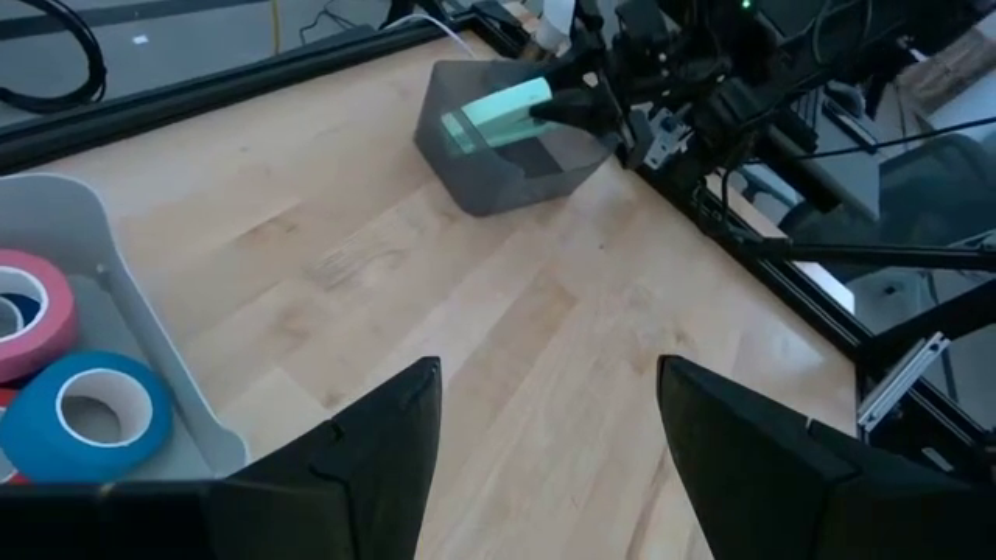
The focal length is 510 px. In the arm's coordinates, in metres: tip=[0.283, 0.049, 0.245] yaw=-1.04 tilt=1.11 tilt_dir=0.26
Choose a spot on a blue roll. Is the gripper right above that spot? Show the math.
Blue roll: at (53, 453)
Where the gripper would land: below the image
Offset right in the image ≈ -0.125 m
Offset up in the image ≈ 0.028 m
Image right, in the arm's axes = (cos(yaw), sin(yaw)) = (cos(-1.04), sin(-1.04)) = (0.506, -0.862)
Image up, in the arm's axes = (-sin(yaw), cos(yaw)) = (0.862, 0.506)
Move = offset right × image right + offset up × image up = -0.125 × (0.506, -0.862) + 0.028 × (0.862, 0.506) = (-0.039, 0.122) m
Target = tip + move = (0.283, 0.049) + (-0.039, 0.122) = (0.244, 0.171) m
Distance to move = √((-0.039)² + 0.122²) = 0.128 m
Lined up (within 0.02 m)? 0.128 ≥ 0.02, so no
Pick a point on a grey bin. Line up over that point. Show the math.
Grey bin: at (53, 218)
Where the gripper would land: below the image
Offset right in the image ≈ -0.178 m
Offset up in the image ≈ 0.141 m
Image right, in the arm's axes = (cos(yaw), sin(yaw)) = (cos(-1.04), sin(-1.04)) = (0.506, -0.862)
Image up, in the arm's axes = (-sin(yaw), cos(yaw)) = (0.862, 0.506)
Move = offset right × image right + offset up × image up = -0.178 × (0.506, -0.862) + 0.141 × (0.862, 0.506) = (0.031, 0.225) m
Target = tip + move = (0.283, 0.049) + (0.031, 0.225) = (0.314, 0.274) m
Distance to move = √(0.031² + 0.225²) = 0.227 m
Lined up before the move (within 0.02 m)? 0.227 ≥ 0.02, so no
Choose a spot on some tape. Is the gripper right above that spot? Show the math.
Tape: at (33, 279)
Where the gripper would land: below the image
Offset right in the image ≈ -0.169 m
Offset up in the image ≈ 0.105 m
Image right, in the arm's axes = (cos(yaw), sin(yaw)) = (cos(-1.04), sin(-1.04)) = (0.506, -0.862)
Image up, in the arm's axes = (-sin(yaw), cos(yaw)) = (0.862, 0.506)
Move = offset right × image right + offset up × image up = -0.169 × (0.506, -0.862) + 0.105 × (0.862, 0.506) = (0.005, 0.199) m
Target = tip + move = (0.283, 0.049) + (0.005, 0.199) = (0.288, 0.248) m
Distance to move = √(0.005² + 0.199²) = 0.199 m
Lined up (within 0.02 m)? 0.199 ≥ 0.02, so no
